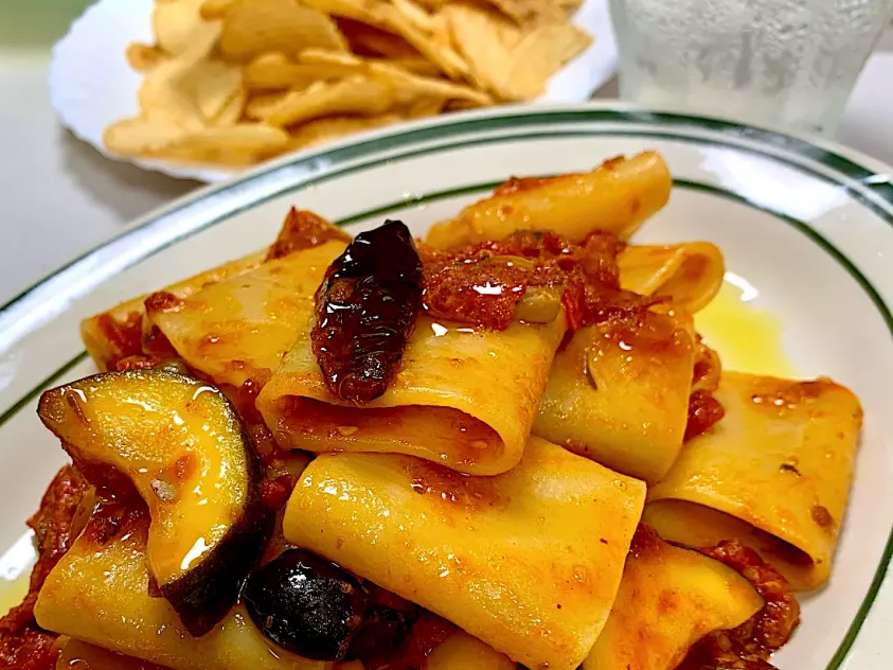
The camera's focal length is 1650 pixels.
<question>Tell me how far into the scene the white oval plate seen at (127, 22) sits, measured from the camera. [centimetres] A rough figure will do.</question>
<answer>55</answer>
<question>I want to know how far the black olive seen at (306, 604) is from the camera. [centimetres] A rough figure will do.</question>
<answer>29</answer>
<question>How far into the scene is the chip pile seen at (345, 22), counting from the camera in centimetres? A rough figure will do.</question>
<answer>51</answer>
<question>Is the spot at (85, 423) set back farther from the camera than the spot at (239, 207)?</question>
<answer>nope</answer>
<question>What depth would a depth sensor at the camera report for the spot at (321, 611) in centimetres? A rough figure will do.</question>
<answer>29</answer>
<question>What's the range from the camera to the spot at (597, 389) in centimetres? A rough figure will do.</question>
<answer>32</answer>
